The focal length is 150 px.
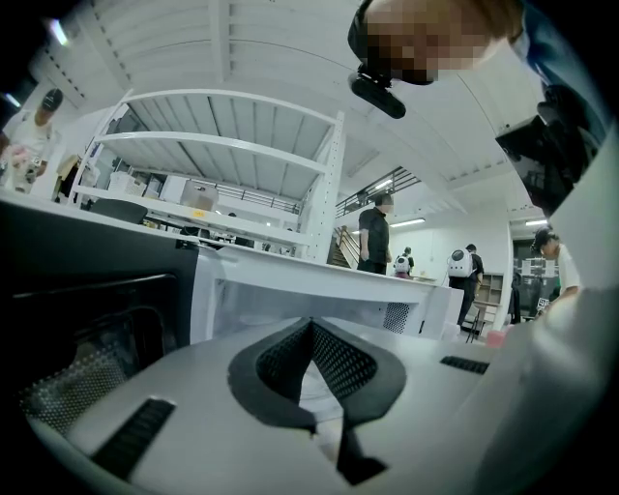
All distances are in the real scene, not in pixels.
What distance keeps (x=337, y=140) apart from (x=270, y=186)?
60.5 centimetres

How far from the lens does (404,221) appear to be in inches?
148.98

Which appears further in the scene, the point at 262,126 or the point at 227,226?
the point at 262,126

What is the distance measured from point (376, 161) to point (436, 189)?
6.054 ft

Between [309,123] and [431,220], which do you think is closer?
[309,123]

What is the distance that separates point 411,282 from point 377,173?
4562mm

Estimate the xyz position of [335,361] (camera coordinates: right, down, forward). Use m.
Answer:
(0.015, 0.069, 0.075)

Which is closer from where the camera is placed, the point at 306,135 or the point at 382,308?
the point at 382,308

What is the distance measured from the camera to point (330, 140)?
0.81m

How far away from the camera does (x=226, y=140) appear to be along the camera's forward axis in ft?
1.98

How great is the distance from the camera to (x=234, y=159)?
77.4 centimetres

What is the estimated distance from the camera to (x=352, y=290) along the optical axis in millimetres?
152

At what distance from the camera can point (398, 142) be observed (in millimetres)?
1630

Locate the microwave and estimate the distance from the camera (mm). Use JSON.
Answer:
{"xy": [319, 290], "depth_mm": 141}

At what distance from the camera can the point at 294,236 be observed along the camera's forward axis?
69.4 cm

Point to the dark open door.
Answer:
(87, 280)

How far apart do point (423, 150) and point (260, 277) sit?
2769 mm

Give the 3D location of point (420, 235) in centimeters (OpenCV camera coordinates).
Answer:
(305.7, -34.9, 350.0)

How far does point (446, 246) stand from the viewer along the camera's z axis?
281.2 cm
